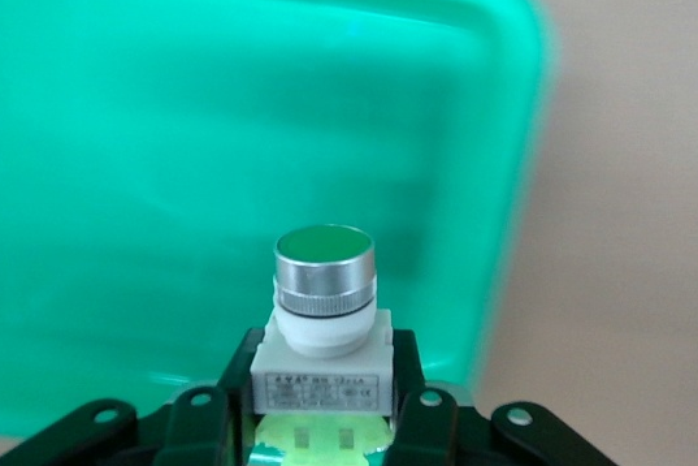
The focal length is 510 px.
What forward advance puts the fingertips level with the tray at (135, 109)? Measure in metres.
0.086 m

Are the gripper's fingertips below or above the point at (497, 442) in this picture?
Above

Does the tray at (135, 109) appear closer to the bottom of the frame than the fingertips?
No

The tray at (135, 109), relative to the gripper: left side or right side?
Left

